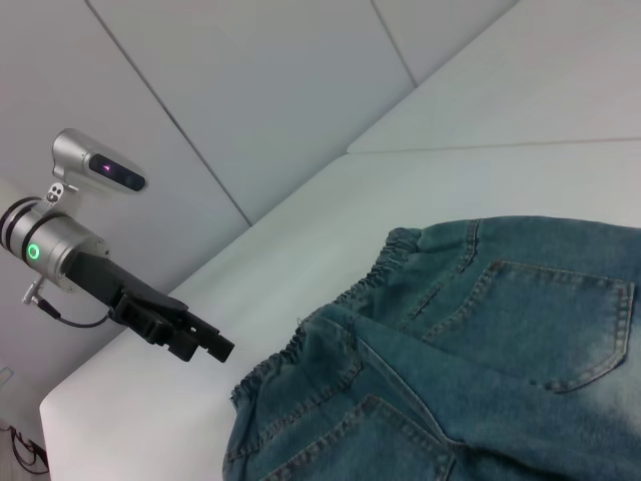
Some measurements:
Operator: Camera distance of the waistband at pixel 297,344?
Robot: Around 0.532 metres.
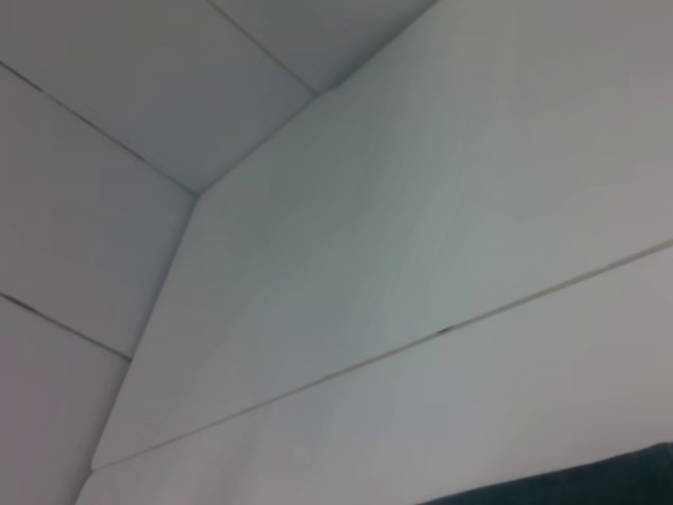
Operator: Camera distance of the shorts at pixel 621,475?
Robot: Around 0.338 metres.
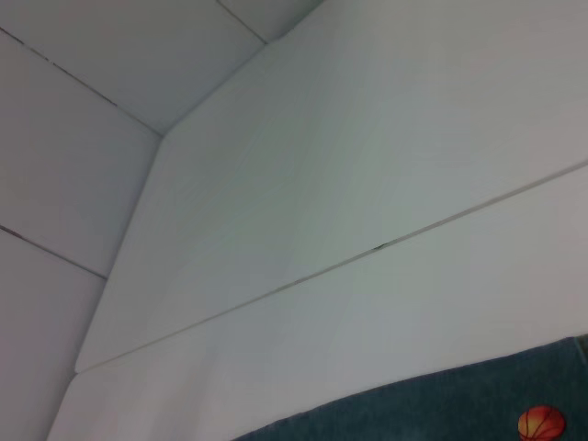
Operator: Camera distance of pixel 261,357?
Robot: Around 0.570 metres.
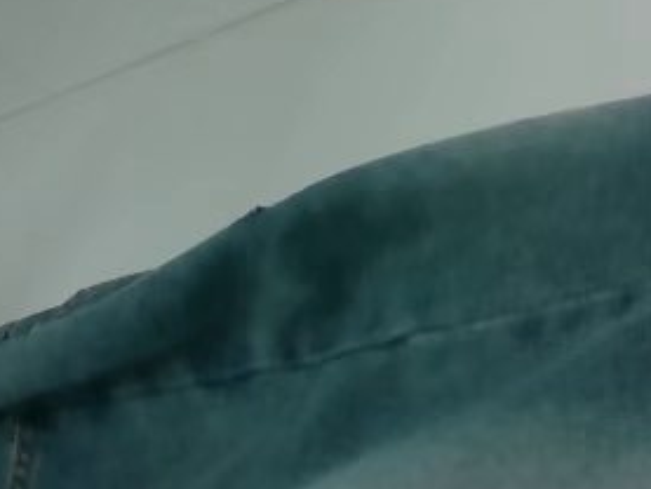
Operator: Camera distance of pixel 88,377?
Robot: Around 0.503 metres.
